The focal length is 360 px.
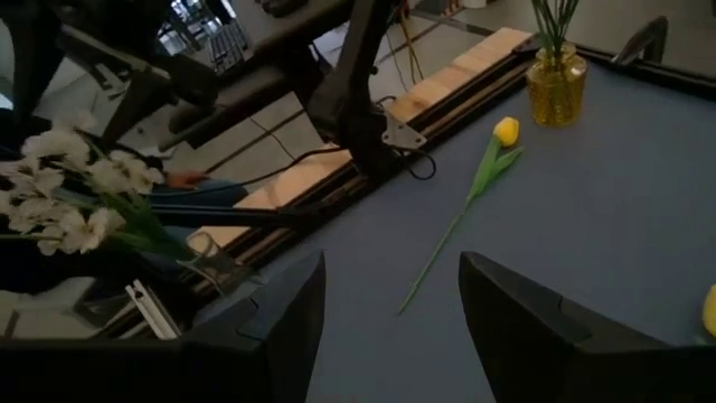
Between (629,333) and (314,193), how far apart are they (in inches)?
21.54

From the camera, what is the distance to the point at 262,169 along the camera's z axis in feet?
7.468

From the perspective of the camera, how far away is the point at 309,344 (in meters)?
0.086

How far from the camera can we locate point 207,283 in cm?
54.5

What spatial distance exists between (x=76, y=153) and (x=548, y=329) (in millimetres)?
346

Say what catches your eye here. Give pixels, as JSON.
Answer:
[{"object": "clear vessel", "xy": [213, 261]}]

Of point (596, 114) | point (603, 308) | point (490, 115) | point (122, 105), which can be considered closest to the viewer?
point (122, 105)

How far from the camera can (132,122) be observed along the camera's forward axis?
0.313m

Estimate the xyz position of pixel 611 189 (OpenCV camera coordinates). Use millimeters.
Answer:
(291, -16, 419)

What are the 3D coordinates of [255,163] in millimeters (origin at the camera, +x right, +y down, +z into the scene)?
(-682, -255, 2349)

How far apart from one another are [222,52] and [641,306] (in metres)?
1.113

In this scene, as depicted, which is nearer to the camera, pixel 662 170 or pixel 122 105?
pixel 122 105

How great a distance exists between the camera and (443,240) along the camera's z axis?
46.0 cm

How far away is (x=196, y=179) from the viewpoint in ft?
4.244

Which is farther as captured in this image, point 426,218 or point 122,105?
point 426,218

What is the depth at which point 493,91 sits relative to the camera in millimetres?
597

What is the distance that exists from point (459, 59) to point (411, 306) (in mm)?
525

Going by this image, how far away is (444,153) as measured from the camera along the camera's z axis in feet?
1.845
